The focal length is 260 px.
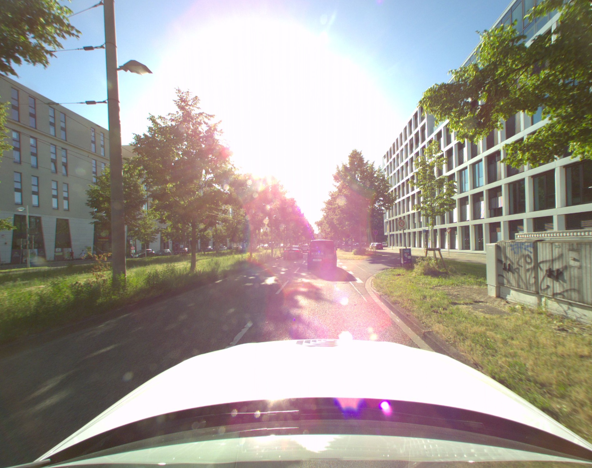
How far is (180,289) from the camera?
327 inches

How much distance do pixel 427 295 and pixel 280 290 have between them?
14.5 feet

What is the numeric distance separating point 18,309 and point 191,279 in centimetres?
446

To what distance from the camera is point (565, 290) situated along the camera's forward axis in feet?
14.0

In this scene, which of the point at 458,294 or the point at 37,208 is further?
the point at 37,208

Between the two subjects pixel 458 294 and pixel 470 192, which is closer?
pixel 458 294

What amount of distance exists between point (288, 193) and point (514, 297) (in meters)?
28.3

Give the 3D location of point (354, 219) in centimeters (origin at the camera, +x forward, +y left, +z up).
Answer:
(3206, -756, 176)

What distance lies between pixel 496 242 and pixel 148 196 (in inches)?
432

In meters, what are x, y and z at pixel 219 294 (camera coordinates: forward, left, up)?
(8.01, 2.32, -1.86)

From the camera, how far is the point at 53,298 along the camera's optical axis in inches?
224

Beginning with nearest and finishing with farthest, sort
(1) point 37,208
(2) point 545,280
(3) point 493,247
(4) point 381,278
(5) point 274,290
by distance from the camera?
(2) point 545,280
(3) point 493,247
(5) point 274,290
(4) point 381,278
(1) point 37,208

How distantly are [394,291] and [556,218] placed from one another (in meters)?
19.5

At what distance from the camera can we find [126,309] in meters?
6.06

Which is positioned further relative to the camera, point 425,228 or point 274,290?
point 425,228

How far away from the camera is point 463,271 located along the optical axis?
37.2 ft

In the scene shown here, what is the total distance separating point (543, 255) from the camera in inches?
187

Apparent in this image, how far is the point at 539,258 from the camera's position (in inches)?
191

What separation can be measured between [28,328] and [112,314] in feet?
4.36

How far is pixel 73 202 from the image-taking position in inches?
1840

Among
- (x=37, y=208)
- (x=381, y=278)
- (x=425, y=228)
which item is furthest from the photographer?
(x=37, y=208)

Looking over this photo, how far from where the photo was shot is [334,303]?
20.9 feet

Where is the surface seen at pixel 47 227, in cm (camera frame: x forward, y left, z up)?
(4225, 3812, 85)
